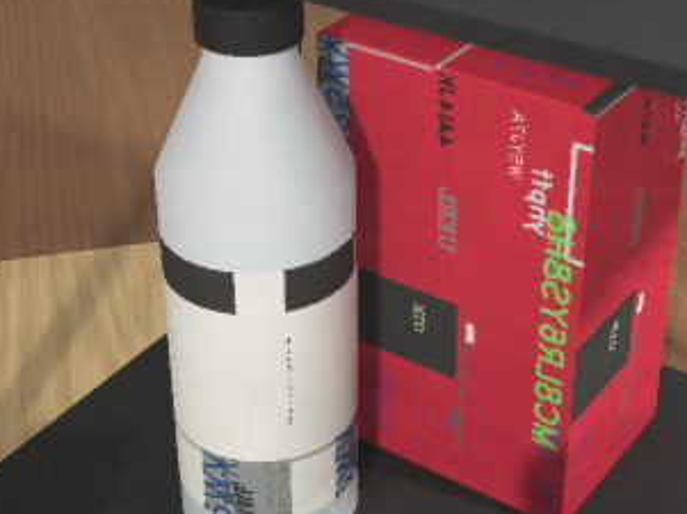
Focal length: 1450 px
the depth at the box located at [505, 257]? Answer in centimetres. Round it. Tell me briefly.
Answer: 43 centimetres or so.
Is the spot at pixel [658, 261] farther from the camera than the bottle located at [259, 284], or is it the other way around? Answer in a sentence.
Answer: I think the spot at pixel [658, 261].
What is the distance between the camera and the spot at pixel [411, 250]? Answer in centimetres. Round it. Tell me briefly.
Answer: Approximately 45 centimetres.
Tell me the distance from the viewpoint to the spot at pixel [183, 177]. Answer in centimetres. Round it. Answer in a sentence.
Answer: It's 40 centimetres away.
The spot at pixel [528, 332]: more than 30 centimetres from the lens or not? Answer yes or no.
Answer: yes
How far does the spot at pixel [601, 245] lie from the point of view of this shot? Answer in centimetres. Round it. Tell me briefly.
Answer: About 42 centimetres.
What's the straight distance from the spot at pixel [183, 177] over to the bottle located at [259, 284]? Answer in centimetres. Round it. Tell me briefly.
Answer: Somewhere around 4 centimetres.
